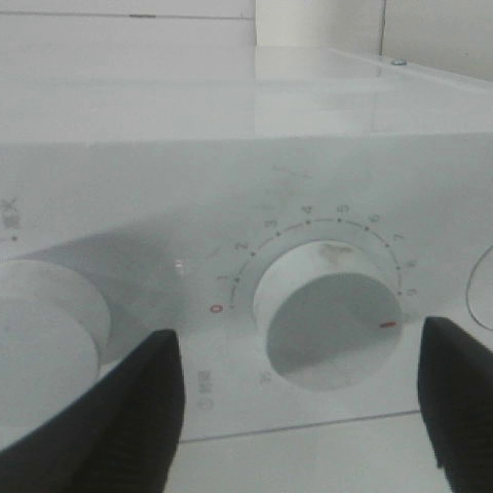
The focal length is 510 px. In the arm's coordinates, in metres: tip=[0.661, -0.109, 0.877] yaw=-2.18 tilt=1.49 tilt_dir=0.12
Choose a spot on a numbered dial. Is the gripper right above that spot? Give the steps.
Numbered dial: at (324, 313)
Where the gripper would land: (288, 361)
Offset right in the picture ~ 0.002 m
Offset up in the picture ~ 0.011 m
Picture right, in the arm's axes = (cos(yaw), sin(yaw)) = (cos(-2.18), sin(-2.18)) = (-0.572, -0.820)
Picture up, in the arm's axes = (-sin(yaw), cos(yaw)) = (0.820, -0.572)
Move = offset right * picture right + offset up * picture up = 0.002 * (-0.572, -0.820) + 0.011 * (0.820, -0.572) = (0.008, -0.008) m
Goal = tip + move = (0.661, -0.109) + (0.008, -0.008) = (0.669, -0.117) m
Distance to move = sqrt(0.008**2 + (-0.008)**2) = 0.011 m
Lined up (within 0.02 m)? 0.011 < 0.02, so yes
